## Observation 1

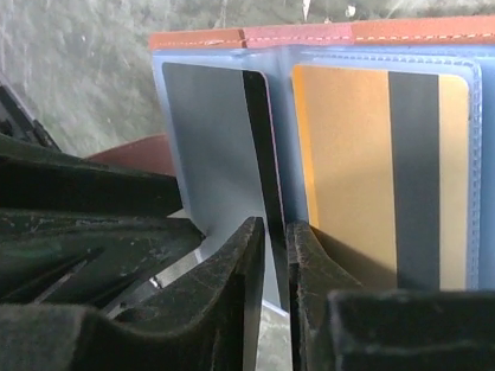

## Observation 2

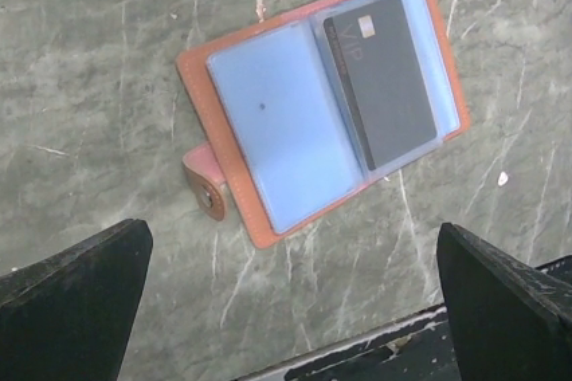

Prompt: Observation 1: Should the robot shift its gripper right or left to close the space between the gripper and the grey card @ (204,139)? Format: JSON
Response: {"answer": "left"}

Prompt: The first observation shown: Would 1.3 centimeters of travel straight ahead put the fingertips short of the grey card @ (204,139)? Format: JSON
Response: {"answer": true}

